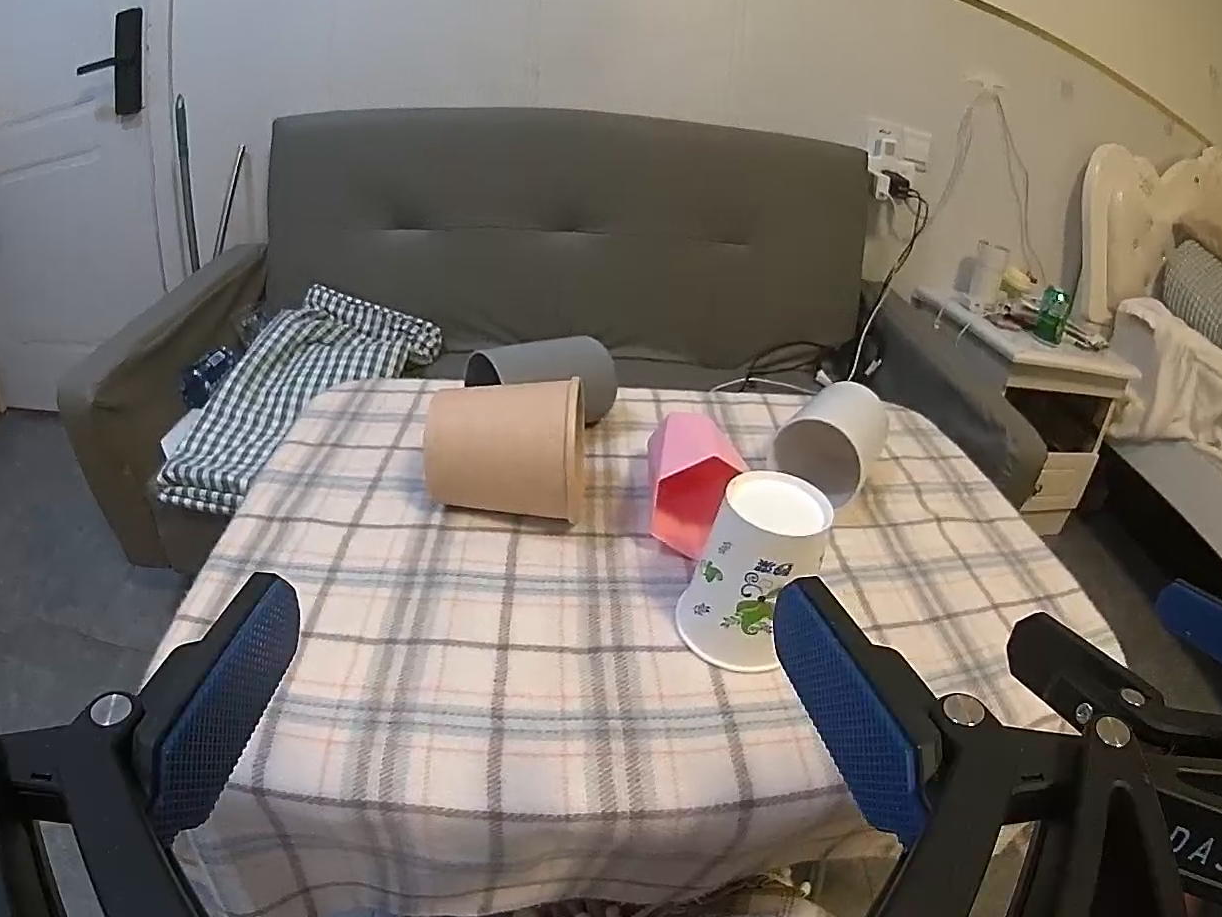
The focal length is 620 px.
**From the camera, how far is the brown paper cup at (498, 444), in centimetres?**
~34.0cm

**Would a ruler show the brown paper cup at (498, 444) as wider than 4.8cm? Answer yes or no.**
yes

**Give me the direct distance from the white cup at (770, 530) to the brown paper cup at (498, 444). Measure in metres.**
~0.156m

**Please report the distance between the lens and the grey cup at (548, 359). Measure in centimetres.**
~44.4cm

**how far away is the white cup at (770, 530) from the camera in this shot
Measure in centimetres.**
~24.6cm

